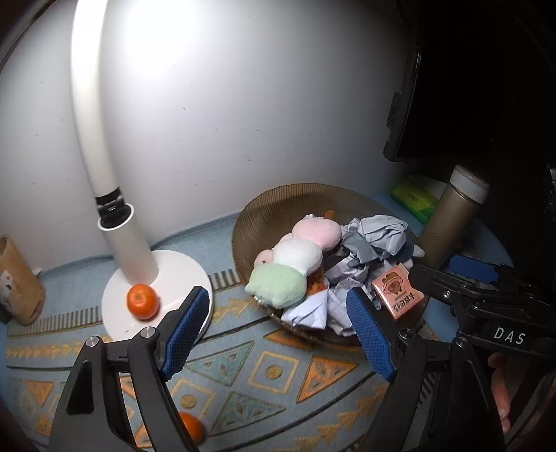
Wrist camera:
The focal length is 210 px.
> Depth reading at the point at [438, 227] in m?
Roughly 0.259 meters from the viewpoint.
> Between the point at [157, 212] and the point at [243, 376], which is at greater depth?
The point at [157, 212] sits farther back.
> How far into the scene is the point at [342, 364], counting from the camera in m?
The point at [342, 364] sits about 0.206 meters away.
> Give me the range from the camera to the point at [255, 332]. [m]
Approximately 0.230 meters.
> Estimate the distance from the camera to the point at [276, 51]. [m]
Estimated at 0.198 meters.
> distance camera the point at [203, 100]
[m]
I'd estimate 0.206 meters.
